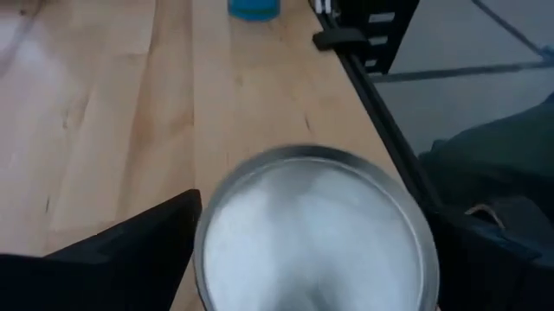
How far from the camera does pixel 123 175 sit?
0.676 ft

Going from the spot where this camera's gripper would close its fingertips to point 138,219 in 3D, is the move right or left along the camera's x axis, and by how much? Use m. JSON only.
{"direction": "left", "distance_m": 0.049}

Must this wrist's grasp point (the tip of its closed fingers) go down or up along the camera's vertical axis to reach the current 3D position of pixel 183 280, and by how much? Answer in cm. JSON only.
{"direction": "down", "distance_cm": 5.5}

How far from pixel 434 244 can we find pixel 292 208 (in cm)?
4.3

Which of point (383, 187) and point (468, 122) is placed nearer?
point (383, 187)

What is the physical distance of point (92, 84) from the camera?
10.25 inches

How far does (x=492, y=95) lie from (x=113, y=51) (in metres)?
1.93

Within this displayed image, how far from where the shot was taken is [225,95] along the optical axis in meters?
0.26

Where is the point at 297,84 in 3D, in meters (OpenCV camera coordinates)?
(0.017, -0.072, 0.271)

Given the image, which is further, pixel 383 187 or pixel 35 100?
pixel 35 100

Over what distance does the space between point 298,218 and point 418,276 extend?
0.04 metres

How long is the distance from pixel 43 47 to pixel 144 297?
13.43 inches

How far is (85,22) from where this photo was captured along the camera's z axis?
32.1 centimetres

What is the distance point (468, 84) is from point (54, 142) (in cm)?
197.4

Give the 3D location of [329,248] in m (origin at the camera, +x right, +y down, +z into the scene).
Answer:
(0.015, 0.027, 0.082)

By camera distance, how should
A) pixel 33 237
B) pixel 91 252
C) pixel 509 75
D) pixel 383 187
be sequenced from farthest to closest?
pixel 509 75, pixel 33 237, pixel 383 187, pixel 91 252

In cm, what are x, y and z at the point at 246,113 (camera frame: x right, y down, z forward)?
(-2.9, -3.9, 24.6)

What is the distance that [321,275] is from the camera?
80 millimetres

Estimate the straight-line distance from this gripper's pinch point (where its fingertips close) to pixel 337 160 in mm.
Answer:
27

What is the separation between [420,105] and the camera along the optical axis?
1.51 metres

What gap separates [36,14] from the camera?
12.82 inches

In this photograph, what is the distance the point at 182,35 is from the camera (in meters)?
0.31

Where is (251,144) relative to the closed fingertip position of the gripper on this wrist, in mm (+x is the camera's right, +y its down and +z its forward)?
(-33, -30, 118)

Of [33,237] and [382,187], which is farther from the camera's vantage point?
[33,237]

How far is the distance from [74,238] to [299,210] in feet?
0.56

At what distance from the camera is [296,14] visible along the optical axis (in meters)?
0.35

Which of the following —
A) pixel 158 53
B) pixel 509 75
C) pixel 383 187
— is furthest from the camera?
pixel 509 75
